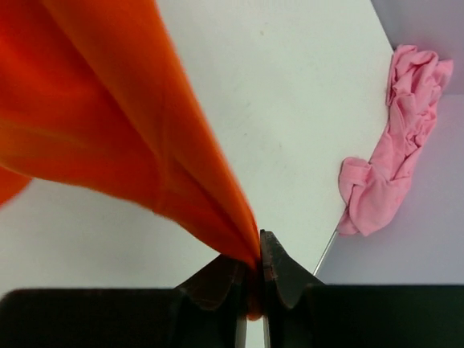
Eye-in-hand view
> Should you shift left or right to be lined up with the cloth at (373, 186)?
right
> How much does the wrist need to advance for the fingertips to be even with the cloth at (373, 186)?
221 millimetres
